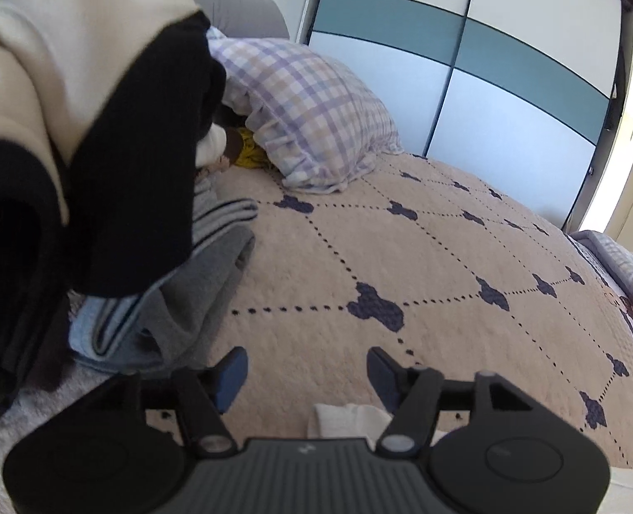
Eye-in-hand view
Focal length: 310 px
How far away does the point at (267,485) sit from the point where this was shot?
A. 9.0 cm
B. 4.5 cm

B. 4.5 cm

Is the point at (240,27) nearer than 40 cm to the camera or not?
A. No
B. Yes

A. No

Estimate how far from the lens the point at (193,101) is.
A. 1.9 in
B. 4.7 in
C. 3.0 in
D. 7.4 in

B. 4.7 in

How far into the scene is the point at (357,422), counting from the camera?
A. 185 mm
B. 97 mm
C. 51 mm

A. 185 mm

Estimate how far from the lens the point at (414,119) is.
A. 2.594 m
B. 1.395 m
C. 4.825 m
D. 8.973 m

B. 1.395 m

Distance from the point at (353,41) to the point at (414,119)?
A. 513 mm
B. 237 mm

A. 513 mm

